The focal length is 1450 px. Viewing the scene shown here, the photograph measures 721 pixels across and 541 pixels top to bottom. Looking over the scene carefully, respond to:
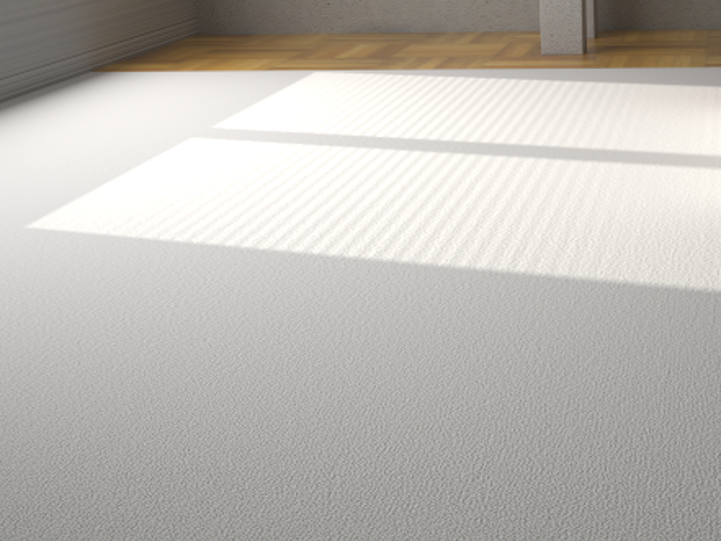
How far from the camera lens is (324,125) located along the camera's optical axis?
5235 millimetres

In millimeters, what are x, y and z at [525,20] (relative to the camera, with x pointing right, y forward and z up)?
(876, 7660, 1333)

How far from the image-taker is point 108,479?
238cm

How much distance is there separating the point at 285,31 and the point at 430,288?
4996mm

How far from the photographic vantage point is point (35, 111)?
582 cm

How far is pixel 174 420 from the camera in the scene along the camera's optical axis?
259 cm

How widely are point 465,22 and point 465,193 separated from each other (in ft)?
12.6

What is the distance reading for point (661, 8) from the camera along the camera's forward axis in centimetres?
746

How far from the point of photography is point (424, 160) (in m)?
4.54

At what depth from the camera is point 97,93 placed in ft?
20.3

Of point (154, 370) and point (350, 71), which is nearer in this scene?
point (154, 370)

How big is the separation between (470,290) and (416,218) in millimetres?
676

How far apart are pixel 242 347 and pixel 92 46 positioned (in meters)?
4.22

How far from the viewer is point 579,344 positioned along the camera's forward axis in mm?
2819

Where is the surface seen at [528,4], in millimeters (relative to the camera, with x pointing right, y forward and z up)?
(891, 7631, 1417)

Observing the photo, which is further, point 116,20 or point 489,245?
point 116,20

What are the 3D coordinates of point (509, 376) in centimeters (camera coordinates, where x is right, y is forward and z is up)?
(27, 268, -19)

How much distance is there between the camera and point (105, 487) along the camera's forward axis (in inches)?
92.4

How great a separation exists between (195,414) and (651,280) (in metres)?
1.10

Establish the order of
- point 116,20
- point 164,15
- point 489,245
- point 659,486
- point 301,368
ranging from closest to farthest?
point 659,486, point 301,368, point 489,245, point 116,20, point 164,15

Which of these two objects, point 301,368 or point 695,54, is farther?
point 695,54

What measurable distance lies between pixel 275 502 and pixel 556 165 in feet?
7.65

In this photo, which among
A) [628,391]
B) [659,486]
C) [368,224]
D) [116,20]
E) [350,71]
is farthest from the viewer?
[116,20]
